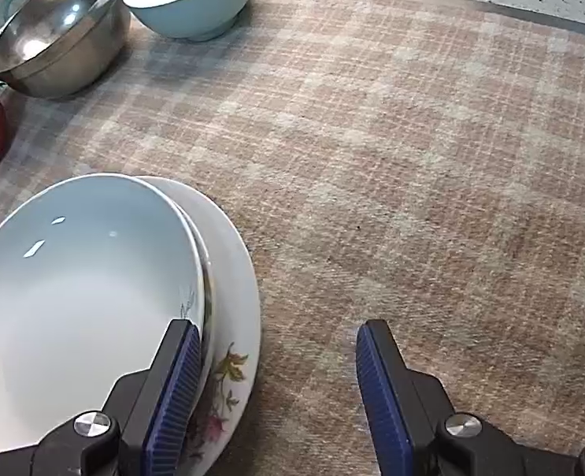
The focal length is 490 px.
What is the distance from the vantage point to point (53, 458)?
67 mm

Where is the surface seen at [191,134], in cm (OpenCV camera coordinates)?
(-6.9, -7.0, 32.2)

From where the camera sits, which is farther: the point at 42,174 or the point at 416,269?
the point at 42,174

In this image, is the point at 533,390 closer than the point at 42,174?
Yes

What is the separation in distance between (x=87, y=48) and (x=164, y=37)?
0.253ft

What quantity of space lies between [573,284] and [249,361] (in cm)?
15.6

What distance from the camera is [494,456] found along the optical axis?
0.071m

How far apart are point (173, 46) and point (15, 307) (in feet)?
0.816

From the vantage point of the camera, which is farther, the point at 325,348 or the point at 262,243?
the point at 262,243

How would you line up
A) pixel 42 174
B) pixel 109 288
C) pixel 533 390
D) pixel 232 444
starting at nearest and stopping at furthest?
pixel 533 390, pixel 232 444, pixel 109 288, pixel 42 174

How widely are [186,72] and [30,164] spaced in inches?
6.33

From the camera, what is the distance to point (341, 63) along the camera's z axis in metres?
0.310

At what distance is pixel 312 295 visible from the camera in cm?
24.4

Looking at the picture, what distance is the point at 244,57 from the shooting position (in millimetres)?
346

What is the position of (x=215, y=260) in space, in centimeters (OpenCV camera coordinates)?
(-3.8, 1.1, 24.2)

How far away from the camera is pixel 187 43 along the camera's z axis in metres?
0.377

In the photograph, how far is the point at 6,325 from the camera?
0.840 feet

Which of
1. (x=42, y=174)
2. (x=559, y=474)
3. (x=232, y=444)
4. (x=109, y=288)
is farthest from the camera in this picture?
(x=42, y=174)

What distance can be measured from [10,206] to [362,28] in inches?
12.39

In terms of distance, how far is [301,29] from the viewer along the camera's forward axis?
34.3cm

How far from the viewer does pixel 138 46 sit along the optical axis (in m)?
0.400

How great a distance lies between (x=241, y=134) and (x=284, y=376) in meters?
0.157

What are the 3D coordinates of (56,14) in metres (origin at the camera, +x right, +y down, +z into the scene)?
(-0.230, -0.215, 0.398)
